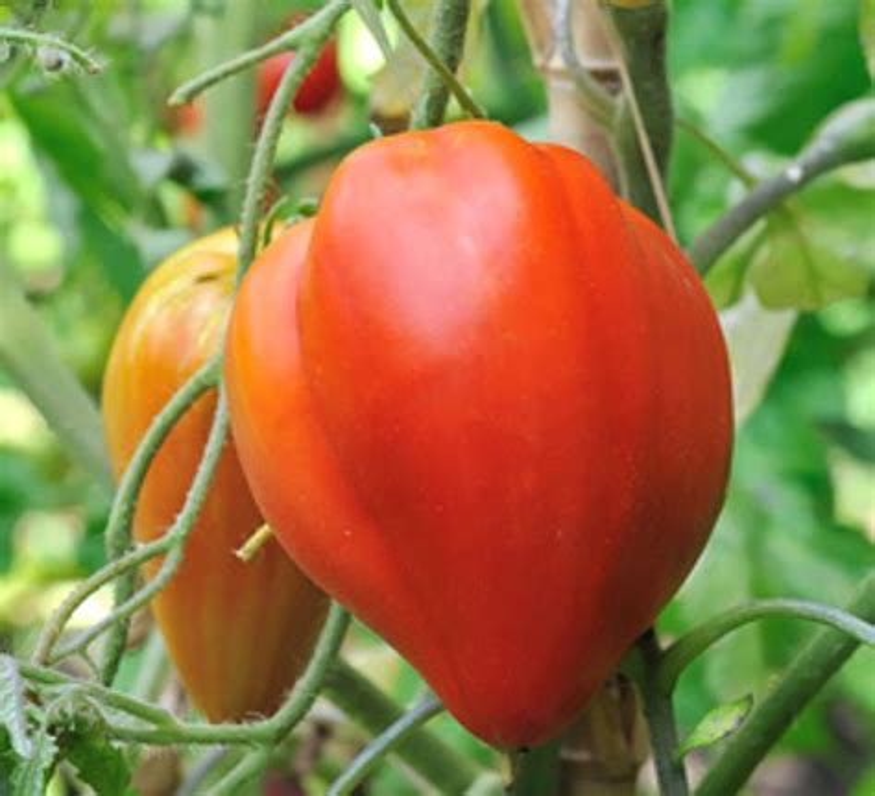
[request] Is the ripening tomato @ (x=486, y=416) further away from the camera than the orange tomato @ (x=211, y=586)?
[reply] no
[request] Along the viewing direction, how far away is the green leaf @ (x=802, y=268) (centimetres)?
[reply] approx. 67.7 centimetres
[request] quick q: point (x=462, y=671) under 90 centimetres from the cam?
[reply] yes
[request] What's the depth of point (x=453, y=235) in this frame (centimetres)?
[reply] approx. 51.1 centimetres
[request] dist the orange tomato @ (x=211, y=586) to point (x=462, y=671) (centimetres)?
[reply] approx. 10.8 centimetres
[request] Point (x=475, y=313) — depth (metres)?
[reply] approx. 0.504 metres
